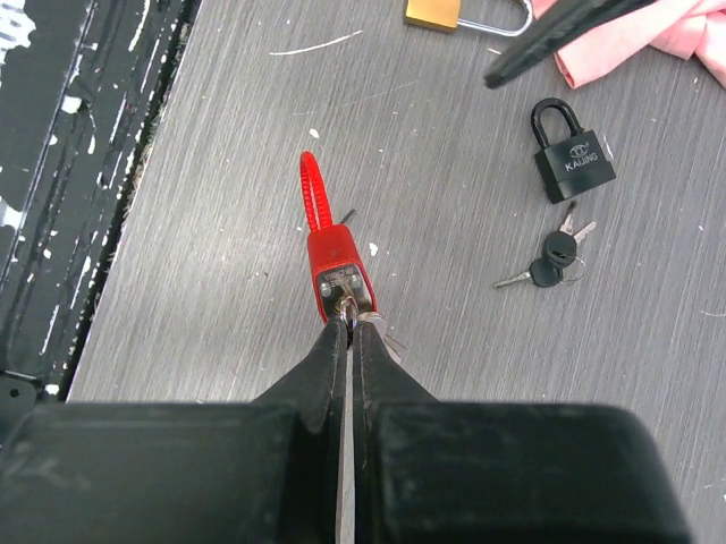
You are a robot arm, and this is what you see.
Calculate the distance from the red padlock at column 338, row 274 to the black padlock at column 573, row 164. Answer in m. I'd say 0.313 m.
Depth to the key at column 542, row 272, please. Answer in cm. About 39.1 cm from the camera.
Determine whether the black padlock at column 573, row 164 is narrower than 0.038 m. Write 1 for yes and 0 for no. 0
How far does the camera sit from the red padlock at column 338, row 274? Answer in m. It's about 0.144 m away.
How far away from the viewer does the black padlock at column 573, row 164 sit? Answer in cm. Maybe 37.5 cm.
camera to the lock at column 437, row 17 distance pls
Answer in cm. 36.8 cm from the camera.
